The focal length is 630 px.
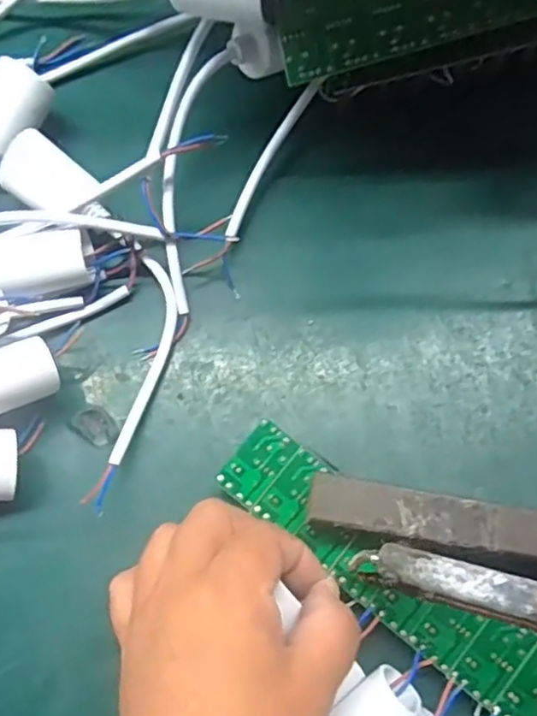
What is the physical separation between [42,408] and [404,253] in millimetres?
193

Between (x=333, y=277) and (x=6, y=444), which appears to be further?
(x=333, y=277)

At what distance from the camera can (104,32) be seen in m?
0.361

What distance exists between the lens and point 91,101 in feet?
1.145

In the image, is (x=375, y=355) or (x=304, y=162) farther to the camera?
(x=304, y=162)

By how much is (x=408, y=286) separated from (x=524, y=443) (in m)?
0.095

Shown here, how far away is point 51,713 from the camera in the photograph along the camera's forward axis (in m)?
0.246

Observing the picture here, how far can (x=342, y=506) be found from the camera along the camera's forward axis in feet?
0.801

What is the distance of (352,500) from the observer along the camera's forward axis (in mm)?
246

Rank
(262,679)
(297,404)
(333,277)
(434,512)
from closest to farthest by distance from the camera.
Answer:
(262,679), (434,512), (297,404), (333,277)

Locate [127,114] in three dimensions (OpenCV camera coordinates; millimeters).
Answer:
(-74, -126, 349)

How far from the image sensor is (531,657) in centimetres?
24.1

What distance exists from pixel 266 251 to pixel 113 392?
102 millimetres

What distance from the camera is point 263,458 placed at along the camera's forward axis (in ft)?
0.882

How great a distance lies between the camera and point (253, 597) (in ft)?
0.662

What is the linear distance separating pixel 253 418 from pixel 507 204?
0.174m

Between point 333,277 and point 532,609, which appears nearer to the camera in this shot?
point 532,609

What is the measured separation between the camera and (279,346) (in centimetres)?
30.3

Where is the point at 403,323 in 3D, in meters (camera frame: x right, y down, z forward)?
(0.065, -0.015, 0.309)

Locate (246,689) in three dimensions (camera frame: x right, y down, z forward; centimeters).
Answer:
(-0.7, 10.1, 18.4)

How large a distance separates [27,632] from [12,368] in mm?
112

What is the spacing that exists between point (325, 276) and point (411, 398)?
0.249ft

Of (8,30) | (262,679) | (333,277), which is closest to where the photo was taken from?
(262,679)
